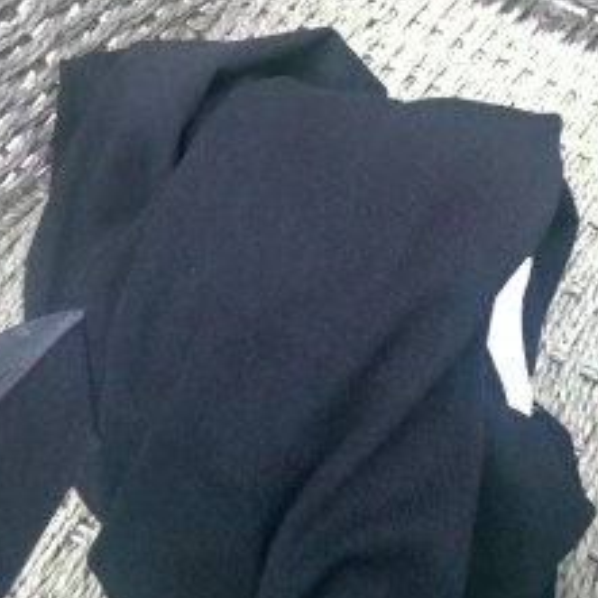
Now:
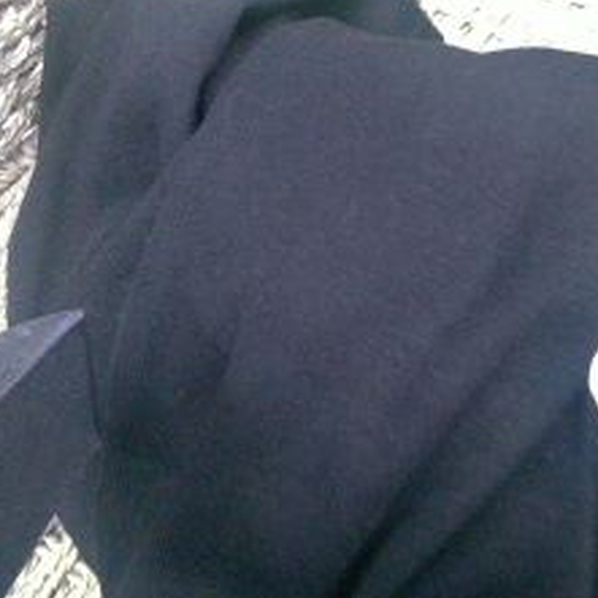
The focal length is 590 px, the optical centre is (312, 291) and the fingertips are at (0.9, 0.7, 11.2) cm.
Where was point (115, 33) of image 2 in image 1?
[115, 91]
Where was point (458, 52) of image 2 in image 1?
[384, 102]
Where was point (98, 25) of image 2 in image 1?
[102, 84]
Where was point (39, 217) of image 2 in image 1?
[51, 238]
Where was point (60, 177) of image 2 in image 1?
[70, 205]
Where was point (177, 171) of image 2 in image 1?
[162, 197]
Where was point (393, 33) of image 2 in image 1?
[340, 87]
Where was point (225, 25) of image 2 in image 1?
[202, 84]
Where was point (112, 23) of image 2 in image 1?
[113, 82]
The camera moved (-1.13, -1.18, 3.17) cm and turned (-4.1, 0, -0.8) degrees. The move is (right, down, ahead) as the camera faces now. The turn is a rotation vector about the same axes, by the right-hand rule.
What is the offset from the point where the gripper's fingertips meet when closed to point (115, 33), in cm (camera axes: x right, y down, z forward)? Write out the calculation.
In image 1: (115, 91)
Lens distortion: small
Without the rotation = (115, 91) rotated by (4.1, 0, 0.8) degrees = (113, 40)
Shift in y = 40 - 33 = 7 px, too small to triangulate
Depth by eye ~ 14.3 cm
Right of the camera = (x - centre x) * depth / focal length = (115 - 312) * 14.3 / 590 = -4.8 cm
Down from the camera = (y - centre y) * depth / focal length = (33 - 291) * 14.3 / 590 = -6.3 cm
From the fingertips = (right, down, depth) - fingertips = (-4.8, -6.3, 14.3) - (0.9, 0.7, 11.2) = (-5.7, -7.0, 3.1) cm
Would closing now pinch that exact spot? no
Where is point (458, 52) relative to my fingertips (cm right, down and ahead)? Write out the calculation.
In image 1: (384, 102)
Lens distortion: small
Without the rotation = (384, 102) rotated by (4.1, 0, 0.8) degrees = (389, 55)
Shift in x = 389 - 458 = -69 px
Pixels from centre = 389 - 312 = 77 px
Depth = (focal length * move right - pixels from centre * move ahead) / shift = (590 * (-1.13) - 77 * 3.17) / (-69) = (-666.7 - 244.09) / (-69) = -910.79 / (-69) = 13.2 cm
Right of the camera = (x - centre x) * depth / focal length = (458 - 312) * 13.2 / 590 = 3.3 cm
Down from the camera = (y - centre y) * depth / focal length = (52 - 291) * 13.2 / 590 = -5.3 cm
From the fingertips = (right, down, depth) - fingertips = (3.3, -5.3, 13.2) - (0.9, 0.7, 11.2) = (2.4, -6.0, 2.0) cm
Would closing now pinch that exact spot? no
